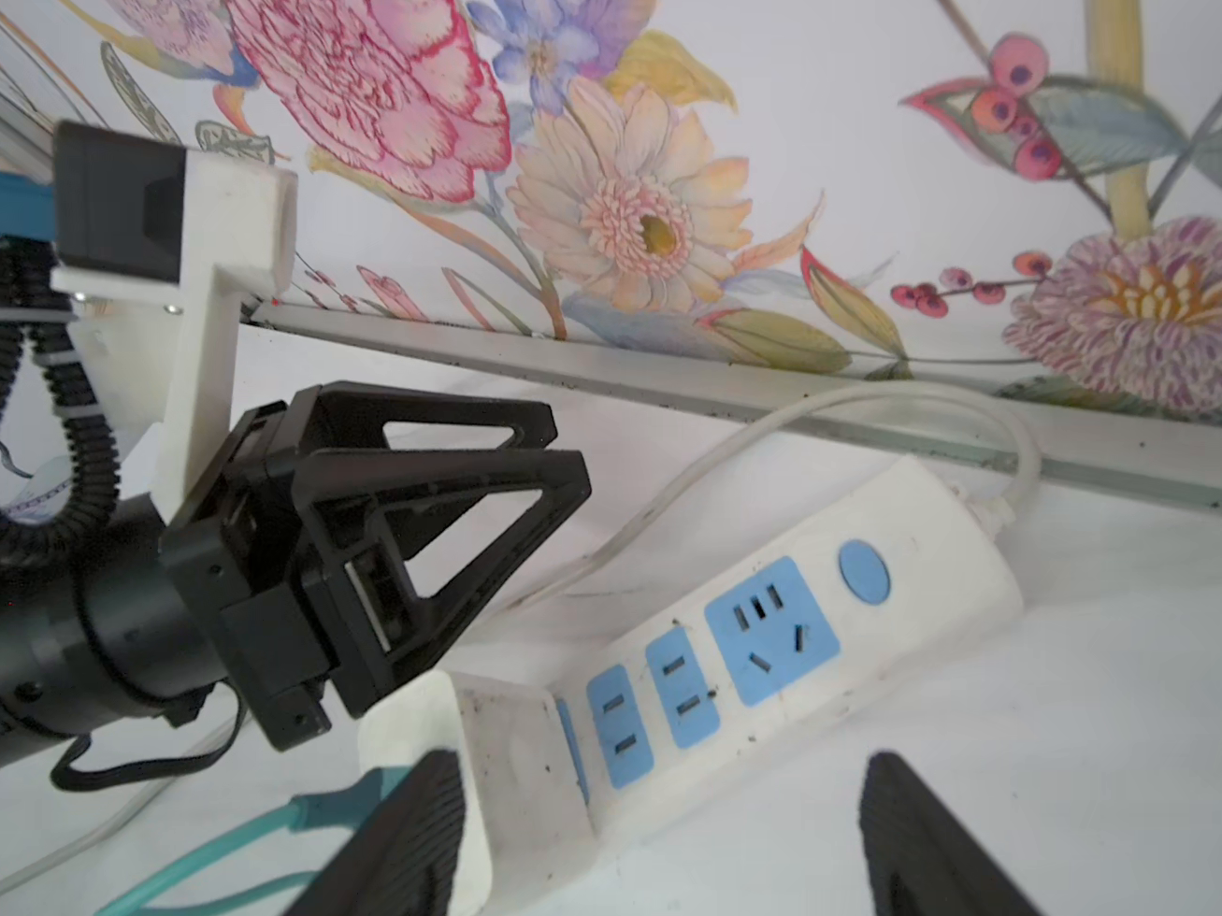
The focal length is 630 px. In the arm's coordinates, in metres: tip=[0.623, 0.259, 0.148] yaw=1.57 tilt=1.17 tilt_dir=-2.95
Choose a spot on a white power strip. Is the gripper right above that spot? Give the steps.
White power strip: pixel (884, 582)
Going straight down, the gripper lands at: (836, 881)
Gap right in the picture: about 0.032 m
Gap up in the picture: about 0.067 m
Picture right, in the arm's axes = (cos(yaw), sin(yaw)) = (cos(1.57), sin(1.57)) = (0.001, 1.000)
Picture up, in the arm's axes = (-sin(yaw), cos(yaw)) = (-1.000, 0.001)
Move = gap right * picture right + gap up * picture up = 0.032 * (0.001, 1.000) + 0.067 * (-1.000, 0.001) = (-0.067, 0.032) m
New position = tip + move = (0.623, 0.259) + (-0.067, 0.032) = (0.556, 0.291) m
Distance to move = sqrt((-0.067)^2 + 0.032^2) = 0.074 m
Lined up (within 0.02 m)? 0.074 >= 0.02, so no
